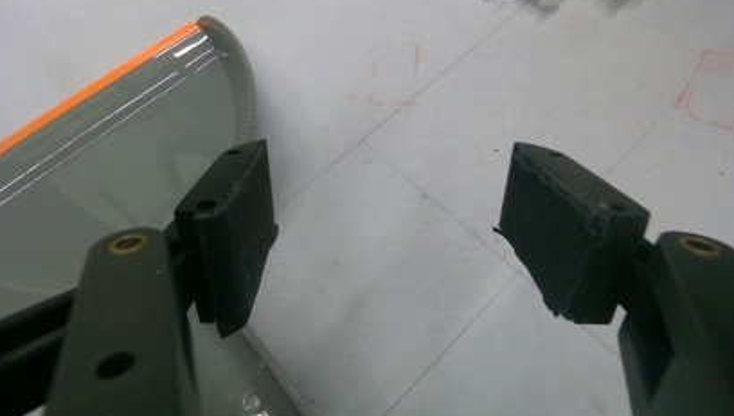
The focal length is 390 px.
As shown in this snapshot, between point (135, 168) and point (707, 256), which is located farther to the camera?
point (135, 168)

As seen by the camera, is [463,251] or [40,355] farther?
[463,251]

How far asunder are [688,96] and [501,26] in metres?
0.095

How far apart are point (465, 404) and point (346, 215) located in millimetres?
86

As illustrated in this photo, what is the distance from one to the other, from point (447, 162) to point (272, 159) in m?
0.084

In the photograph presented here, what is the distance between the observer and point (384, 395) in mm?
139

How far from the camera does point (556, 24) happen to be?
0.209m

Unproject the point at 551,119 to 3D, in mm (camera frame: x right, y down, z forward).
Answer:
(87, -41, 183)

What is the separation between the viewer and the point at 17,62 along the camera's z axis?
0.792 ft

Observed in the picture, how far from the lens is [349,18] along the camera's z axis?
0.228 metres

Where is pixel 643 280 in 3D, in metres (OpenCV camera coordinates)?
(0.050, 0.013, 0.070)

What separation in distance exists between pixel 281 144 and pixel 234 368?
103mm

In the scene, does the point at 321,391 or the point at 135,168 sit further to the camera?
the point at 135,168

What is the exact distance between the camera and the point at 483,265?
15.6 cm

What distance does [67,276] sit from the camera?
0.172m

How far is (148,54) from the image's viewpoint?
0.224 m

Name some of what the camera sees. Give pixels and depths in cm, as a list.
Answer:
- orange lip (92, 90): 21.6 cm
- desk (709, 90): 18.0 cm

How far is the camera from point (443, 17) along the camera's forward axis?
220 mm
